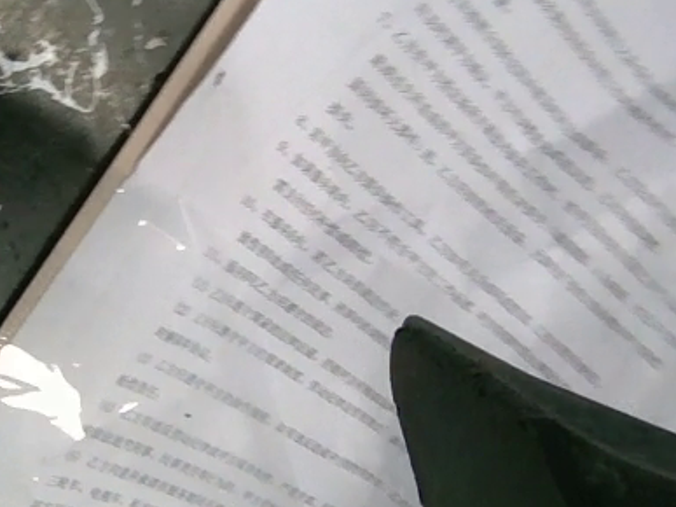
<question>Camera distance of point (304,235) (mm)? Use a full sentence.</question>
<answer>Point (304,235) lies at roughly 229 mm from the camera.</answer>
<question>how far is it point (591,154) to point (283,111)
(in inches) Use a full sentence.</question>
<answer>Taking depth into account, point (591,154) and point (283,111) are 5.7 in apart.</answer>
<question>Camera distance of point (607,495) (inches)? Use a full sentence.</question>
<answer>Point (607,495) appears at a camera distance of 3.3 in.</answer>
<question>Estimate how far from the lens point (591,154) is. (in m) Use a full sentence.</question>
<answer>Point (591,154) appears at a camera distance of 0.306 m.</answer>
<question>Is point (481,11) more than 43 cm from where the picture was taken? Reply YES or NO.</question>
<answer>NO</answer>
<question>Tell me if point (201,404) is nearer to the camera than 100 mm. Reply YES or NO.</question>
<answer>NO</answer>
